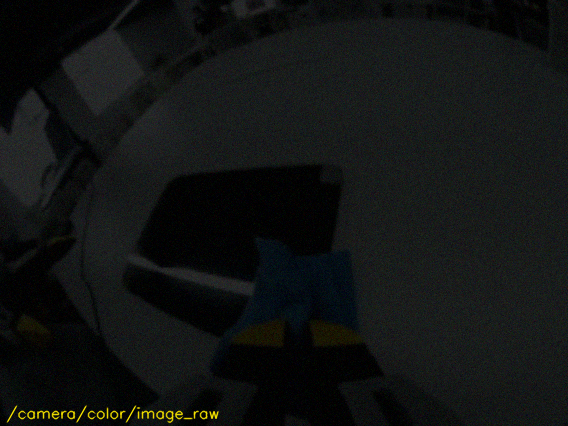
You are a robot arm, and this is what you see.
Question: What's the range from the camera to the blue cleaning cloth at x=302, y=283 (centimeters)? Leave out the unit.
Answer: 11.1

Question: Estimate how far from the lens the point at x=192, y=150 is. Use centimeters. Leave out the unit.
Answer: 31.8

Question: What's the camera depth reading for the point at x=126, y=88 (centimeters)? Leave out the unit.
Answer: 338.4

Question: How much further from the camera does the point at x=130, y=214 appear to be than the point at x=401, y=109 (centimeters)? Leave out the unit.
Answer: 7.0

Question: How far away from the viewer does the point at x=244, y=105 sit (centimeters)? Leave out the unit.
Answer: 35.1

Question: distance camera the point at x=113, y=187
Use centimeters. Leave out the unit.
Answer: 39.3

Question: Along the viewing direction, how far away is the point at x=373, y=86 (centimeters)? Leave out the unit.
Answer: 26.6

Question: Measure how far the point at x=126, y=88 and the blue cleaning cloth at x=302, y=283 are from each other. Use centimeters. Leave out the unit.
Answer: 540.2

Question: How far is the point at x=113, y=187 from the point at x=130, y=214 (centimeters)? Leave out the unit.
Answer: 18.5

